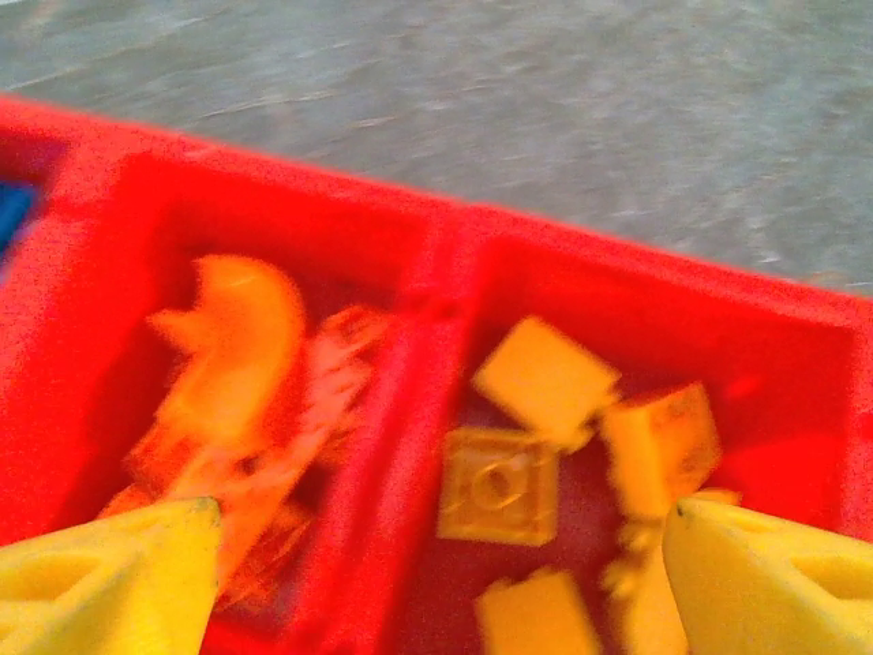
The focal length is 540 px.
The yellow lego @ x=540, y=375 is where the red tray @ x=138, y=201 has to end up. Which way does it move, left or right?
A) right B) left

A

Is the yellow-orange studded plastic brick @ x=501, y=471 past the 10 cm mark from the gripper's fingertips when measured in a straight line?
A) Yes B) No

B

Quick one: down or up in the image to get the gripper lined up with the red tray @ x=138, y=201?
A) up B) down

A

